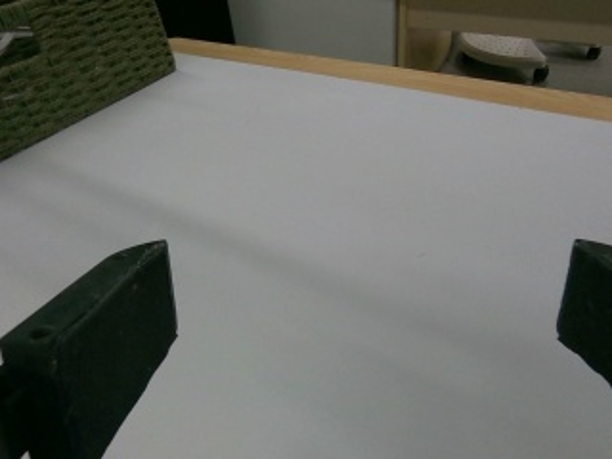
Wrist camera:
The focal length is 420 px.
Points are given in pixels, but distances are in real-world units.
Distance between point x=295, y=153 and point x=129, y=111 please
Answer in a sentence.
The Euclidean distance from point x=295, y=153 to point x=129, y=111 measures 22.7 centimeters.

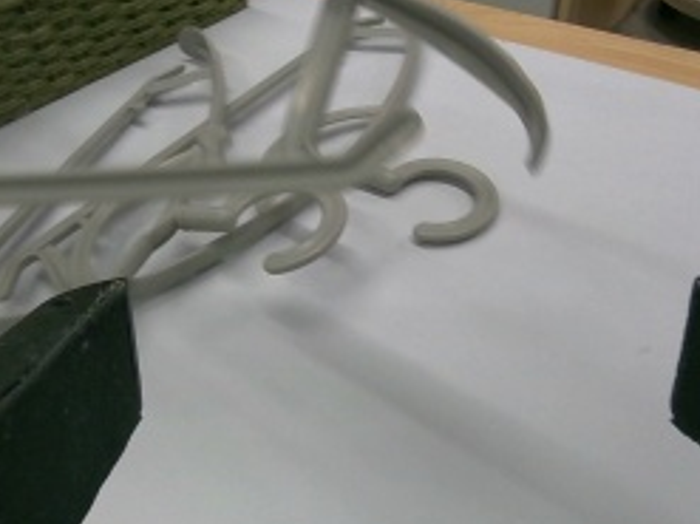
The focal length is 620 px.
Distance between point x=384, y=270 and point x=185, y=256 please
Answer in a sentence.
The Euclidean distance from point x=384, y=270 to point x=185, y=256 measures 10.1 centimeters.

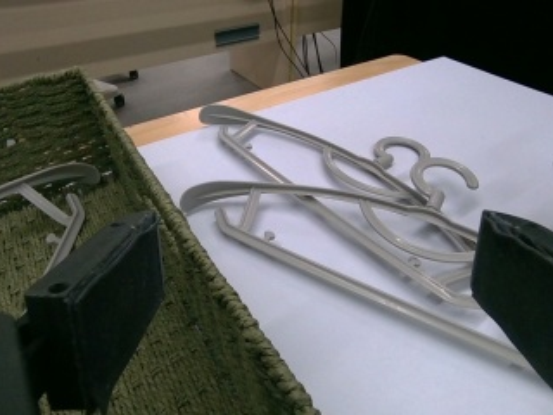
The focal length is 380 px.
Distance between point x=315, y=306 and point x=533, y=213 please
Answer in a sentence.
The Euclidean distance from point x=315, y=306 to point x=533, y=213 measures 24.9 centimeters.

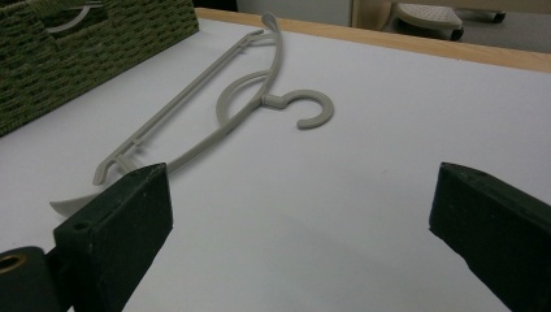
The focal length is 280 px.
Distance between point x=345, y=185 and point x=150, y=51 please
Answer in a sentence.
The Euclidean distance from point x=345, y=185 to point x=150, y=51 measures 39.6 centimeters.

